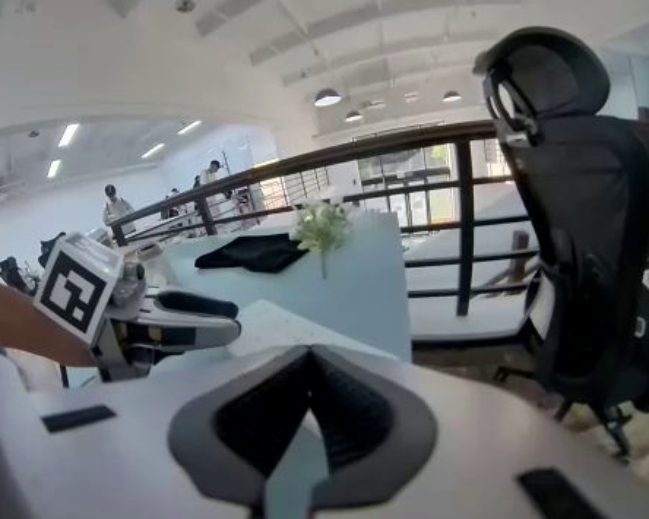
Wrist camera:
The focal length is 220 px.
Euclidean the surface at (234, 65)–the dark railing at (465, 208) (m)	4.63
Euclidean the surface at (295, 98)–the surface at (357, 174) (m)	2.92
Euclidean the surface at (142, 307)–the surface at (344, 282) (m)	0.30
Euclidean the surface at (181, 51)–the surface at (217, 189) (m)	3.23
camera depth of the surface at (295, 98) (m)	4.88
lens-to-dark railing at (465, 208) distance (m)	0.82
